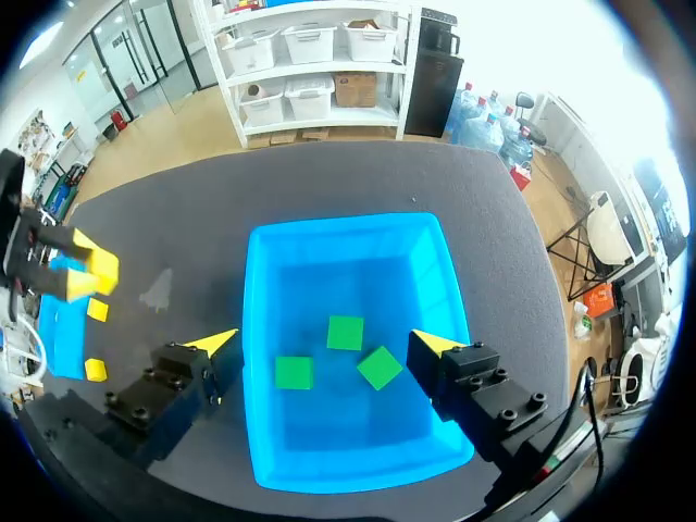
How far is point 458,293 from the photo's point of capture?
163mm

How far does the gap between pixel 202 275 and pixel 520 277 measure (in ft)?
1.369

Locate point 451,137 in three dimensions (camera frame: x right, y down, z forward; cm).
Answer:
(84.2, -83.4, 133.8)

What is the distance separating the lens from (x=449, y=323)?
164 mm

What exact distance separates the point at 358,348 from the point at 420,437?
4.92 inches

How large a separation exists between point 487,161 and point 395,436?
444 mm

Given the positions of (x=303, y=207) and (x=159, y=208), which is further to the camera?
(x=159, y=208)

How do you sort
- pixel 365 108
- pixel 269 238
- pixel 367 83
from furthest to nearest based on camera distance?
pixel 365 108
pixel 367 83
pixel 269 238

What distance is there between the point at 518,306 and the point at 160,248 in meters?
0.511

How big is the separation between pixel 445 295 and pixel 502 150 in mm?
1328

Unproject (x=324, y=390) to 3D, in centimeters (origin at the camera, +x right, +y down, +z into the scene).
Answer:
(-0.9, 13.3, 19.5)

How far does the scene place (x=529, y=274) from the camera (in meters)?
0.234

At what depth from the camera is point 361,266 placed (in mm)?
246

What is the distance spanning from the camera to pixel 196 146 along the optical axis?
1.567 metres

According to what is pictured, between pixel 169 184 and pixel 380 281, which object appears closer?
pixel 380 281

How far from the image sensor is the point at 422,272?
219mm

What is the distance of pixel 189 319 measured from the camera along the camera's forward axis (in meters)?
0.233

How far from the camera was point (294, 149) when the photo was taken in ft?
1.145

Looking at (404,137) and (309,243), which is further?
(404,137)

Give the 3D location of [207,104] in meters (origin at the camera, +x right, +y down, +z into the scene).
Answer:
(-1.469, -1.726, 1.942)

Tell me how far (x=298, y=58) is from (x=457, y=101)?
1048 millimetres

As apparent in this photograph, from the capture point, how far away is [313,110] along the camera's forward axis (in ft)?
4.036

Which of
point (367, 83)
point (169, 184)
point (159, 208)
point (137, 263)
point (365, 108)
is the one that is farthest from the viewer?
point (365, 108)
